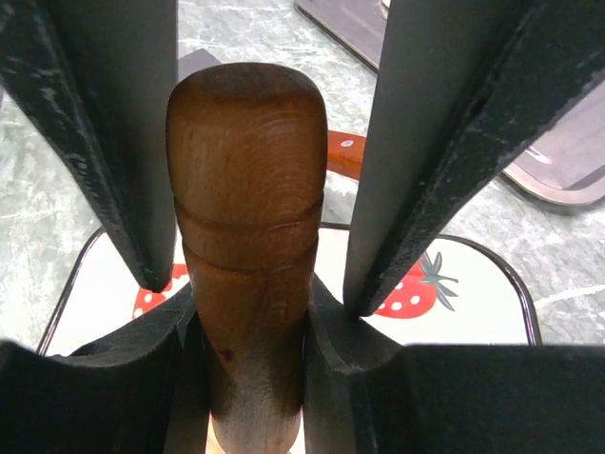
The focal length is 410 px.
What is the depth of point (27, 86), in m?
0.049
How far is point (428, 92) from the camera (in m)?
0.055
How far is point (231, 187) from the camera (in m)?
0.066
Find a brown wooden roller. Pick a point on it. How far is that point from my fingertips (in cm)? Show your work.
Where the fingertips would meet: at (258, 275), depth ≈ 14.9 cm
Brown wooden roller: at (245, 113), depth ≈ 6.2 cm
Forward = object depth − fingertip depth = 6.2 − 14.9 = -8.7 cm
Right of the fingertips ≈ 0.1 cm
Down from the fingertips ≈ -3.5 cm
Straight-line distance = √(forward² + right² + down²) = √((-8.7)² + 0.1² + (-3.5)²) = 9.4 cm
